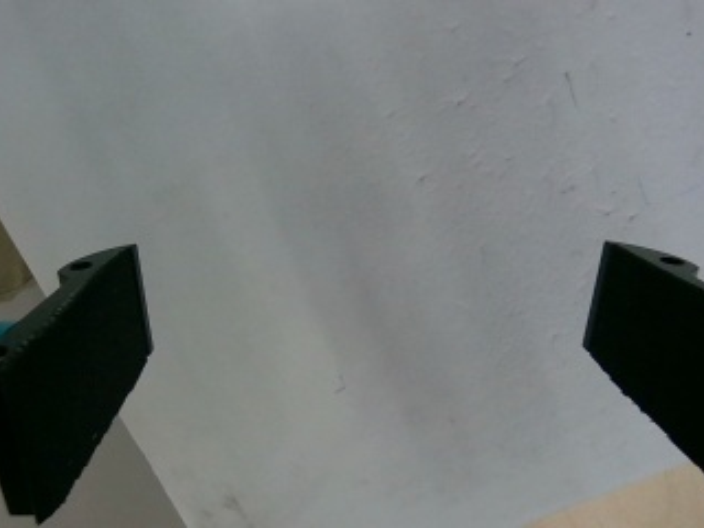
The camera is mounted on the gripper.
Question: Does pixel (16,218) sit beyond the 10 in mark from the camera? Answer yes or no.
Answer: No

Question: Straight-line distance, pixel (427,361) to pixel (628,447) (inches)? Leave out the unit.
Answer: 4.0

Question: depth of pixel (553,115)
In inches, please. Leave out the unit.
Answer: 7.7

